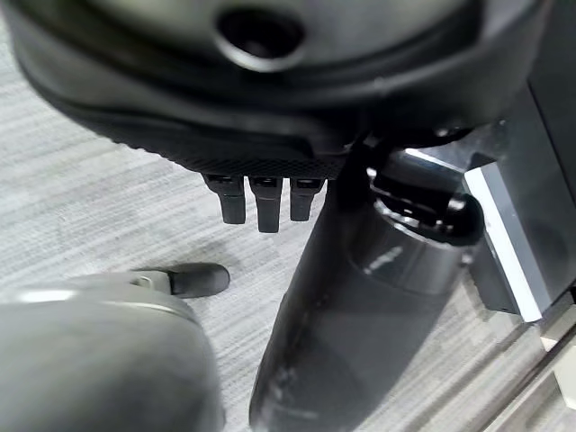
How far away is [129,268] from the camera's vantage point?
21.28 inches

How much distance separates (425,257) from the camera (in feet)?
0.223

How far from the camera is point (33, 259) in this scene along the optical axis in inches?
19.52

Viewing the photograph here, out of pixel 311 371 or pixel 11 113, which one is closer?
pixel 311 371

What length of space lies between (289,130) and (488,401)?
3.426ft

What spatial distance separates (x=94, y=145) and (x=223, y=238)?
0.305m

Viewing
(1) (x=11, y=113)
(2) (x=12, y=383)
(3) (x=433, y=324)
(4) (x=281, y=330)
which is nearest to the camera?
(3) (x=433, y=324)

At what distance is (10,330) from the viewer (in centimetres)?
16.9

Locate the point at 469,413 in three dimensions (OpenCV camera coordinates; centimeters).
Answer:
(47.0, 52.2, 76.1)

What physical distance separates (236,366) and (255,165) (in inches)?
24.27

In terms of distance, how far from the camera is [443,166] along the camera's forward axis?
66 millimetres

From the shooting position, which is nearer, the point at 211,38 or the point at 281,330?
the point at 211,38

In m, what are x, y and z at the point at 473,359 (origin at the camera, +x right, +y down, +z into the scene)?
(0.490, 0.377, 0.776)

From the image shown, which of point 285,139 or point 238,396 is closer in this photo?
point 285,139

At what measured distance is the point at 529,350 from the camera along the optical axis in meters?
0.839

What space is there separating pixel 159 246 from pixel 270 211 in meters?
0.476

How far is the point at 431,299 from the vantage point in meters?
0.073

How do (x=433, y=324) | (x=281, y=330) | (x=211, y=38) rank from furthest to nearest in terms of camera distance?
(x=281, y=330)
(x=433, y=324)
(x=211, y=38)

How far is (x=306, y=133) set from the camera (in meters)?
0.061

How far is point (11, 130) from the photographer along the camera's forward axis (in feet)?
1.628

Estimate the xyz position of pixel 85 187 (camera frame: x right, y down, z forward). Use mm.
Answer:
(-414, -75, 527)

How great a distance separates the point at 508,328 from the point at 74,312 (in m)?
1.030

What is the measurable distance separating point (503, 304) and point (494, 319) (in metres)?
0.105
